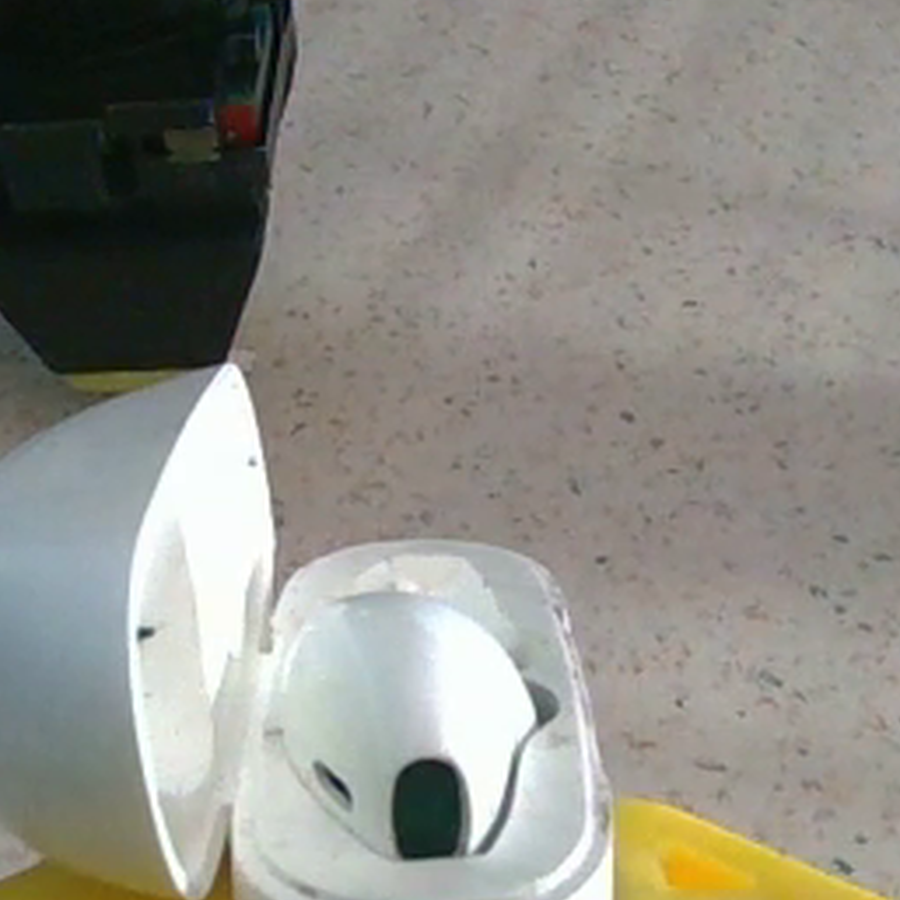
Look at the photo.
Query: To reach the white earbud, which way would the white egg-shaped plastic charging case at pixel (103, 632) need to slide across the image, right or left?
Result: right
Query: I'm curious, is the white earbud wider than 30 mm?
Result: no
